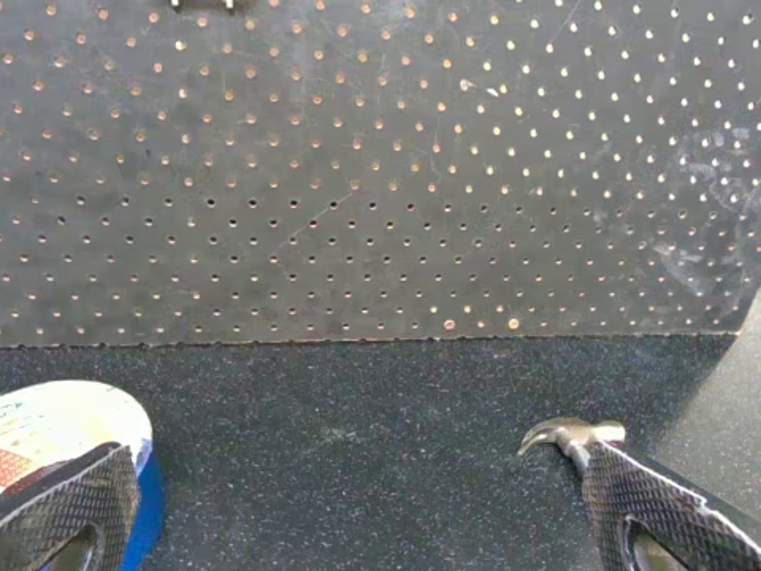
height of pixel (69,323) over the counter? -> 0.7 inches
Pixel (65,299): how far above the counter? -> 1.4 inches
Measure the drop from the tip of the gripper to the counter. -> 6.0 inches
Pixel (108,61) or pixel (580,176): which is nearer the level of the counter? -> pixel (580,176)
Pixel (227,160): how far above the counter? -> 5.1 inches
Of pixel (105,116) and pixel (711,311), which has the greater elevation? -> pixel (105,116)
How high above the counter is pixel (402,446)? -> 0.0 inches
